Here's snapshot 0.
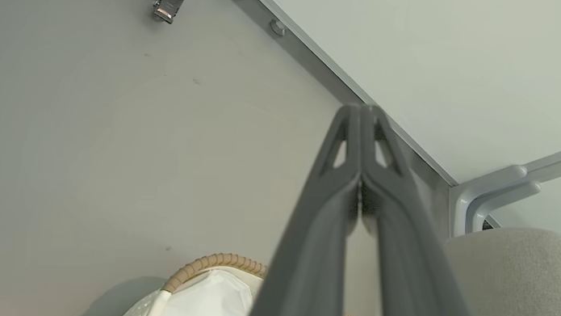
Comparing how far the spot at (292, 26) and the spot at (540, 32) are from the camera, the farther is the spot at (292, 26).
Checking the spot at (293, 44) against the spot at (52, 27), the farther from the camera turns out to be the spot at (293, 44).
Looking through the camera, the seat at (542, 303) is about 0.51 m away.
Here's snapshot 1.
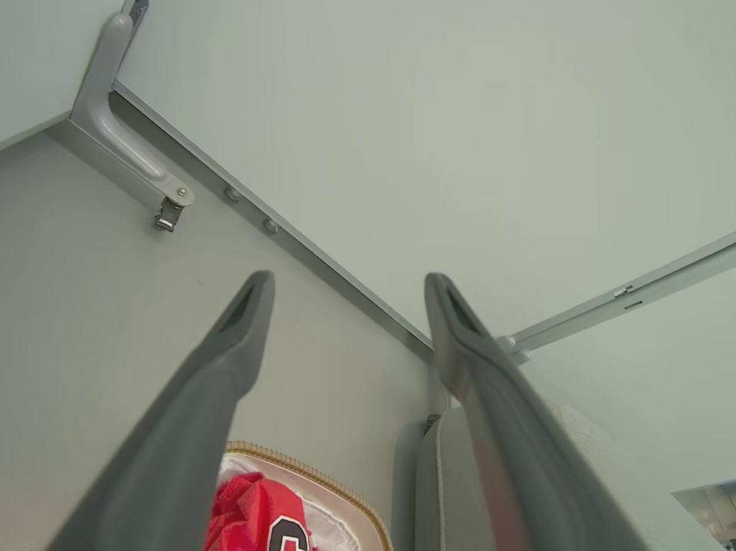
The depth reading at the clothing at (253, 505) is 0.32 m.
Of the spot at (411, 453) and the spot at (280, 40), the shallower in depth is the spot at (280, 40).
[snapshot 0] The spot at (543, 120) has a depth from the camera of 0.68 m.
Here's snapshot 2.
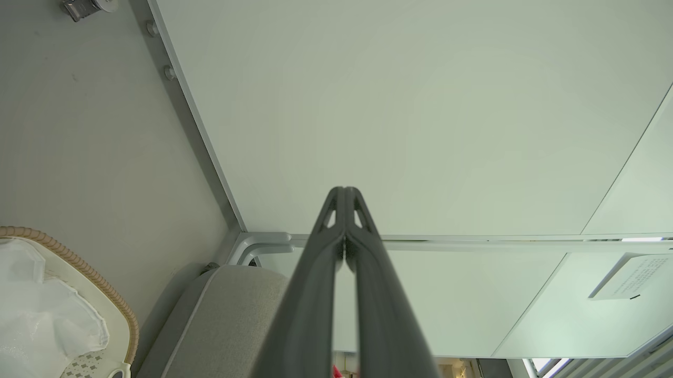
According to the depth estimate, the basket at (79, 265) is 0.30 m from the camera.
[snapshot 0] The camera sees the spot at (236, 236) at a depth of 0.57 m.
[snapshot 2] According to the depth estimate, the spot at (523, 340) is 1.20 m from the camera.
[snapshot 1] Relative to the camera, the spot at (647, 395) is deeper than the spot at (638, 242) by 0.27 m.
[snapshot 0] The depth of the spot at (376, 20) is 0.63 m.
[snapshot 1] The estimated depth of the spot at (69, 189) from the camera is 0.49 m.
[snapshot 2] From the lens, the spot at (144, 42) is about 0.55 m away.
